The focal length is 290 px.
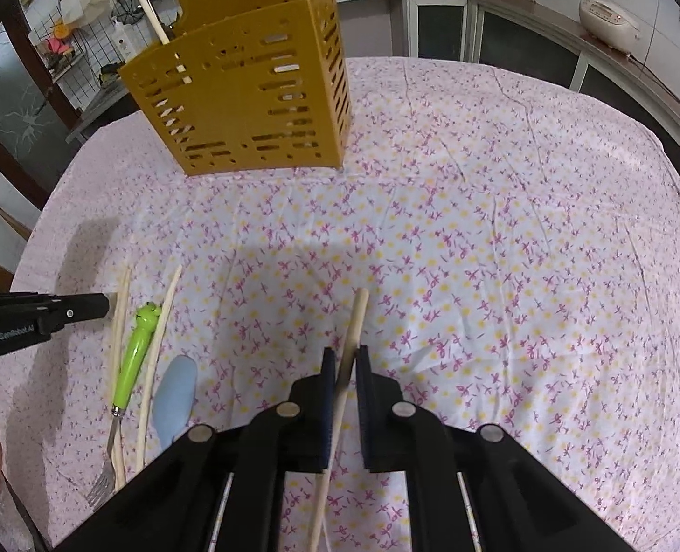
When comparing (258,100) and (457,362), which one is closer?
(457,362)

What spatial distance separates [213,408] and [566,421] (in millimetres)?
205

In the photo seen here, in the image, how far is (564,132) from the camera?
19.6cm

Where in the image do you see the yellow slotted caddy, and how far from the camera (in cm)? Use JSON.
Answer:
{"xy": [245, 95], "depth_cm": 15.4}

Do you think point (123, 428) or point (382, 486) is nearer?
point (382, 486)

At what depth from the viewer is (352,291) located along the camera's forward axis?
162 millimetres

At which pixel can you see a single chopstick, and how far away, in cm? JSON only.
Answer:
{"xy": [350, 347], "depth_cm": 12.5}

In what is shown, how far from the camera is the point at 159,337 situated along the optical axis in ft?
0.540

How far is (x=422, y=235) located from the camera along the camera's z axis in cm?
17.1

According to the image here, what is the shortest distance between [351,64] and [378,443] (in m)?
0.370

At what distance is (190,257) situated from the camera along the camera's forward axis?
18.9 cm

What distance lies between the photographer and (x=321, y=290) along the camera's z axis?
0.542 ft

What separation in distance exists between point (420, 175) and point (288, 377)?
158 mm

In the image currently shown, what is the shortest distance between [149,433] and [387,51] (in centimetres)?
127.8

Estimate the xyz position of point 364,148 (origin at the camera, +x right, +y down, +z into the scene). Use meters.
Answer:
(0.019, -0.102, 0.212)

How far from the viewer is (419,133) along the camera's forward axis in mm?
211

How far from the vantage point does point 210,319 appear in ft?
0.547

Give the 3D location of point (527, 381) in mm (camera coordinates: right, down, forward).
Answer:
(101, 57, 124)

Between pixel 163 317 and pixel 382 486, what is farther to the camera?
pixel 163 317
